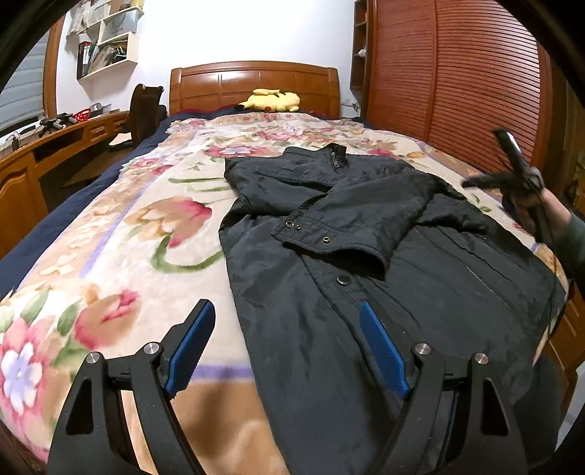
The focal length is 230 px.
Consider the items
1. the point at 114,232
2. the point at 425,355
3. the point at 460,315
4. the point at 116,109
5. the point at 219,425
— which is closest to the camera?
the point at 425,355

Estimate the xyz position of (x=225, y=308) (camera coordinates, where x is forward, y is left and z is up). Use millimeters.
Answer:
(182, 52, -54)

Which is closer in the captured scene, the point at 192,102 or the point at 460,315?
the point at 460,315

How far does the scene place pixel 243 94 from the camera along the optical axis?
1454 millimetres

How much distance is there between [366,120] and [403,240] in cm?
161.6

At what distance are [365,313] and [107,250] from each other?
1.037ft

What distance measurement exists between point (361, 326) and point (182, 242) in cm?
23.4

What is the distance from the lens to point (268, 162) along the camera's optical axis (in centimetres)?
40.2

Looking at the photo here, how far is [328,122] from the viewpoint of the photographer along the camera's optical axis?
1350 mm

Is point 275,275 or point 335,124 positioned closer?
point 275,275

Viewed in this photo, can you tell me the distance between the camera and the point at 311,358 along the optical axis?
0.13 metres

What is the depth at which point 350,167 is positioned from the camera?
52.1 cm

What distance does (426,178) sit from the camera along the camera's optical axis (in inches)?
14.33

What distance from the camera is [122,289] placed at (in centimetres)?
18.6

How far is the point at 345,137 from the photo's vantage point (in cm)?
89.2

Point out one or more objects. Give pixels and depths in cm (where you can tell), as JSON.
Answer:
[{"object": "wooden desk", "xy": [55, 146]}, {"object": "slatted wooden wardrobe", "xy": [457, 80]}, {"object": "large black jacket", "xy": [366, 263], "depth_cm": 22.4}, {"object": "wooden headboard", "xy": [252, 79], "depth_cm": 142.2}, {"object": "floral blanket", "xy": [128, 256], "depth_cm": 23.3}, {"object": "yellow plush toy", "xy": [272, 101], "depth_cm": 136.7}]

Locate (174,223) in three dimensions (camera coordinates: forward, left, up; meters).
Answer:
(0.295, 0.160, 0.030)

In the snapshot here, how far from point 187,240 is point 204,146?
0.55 metres
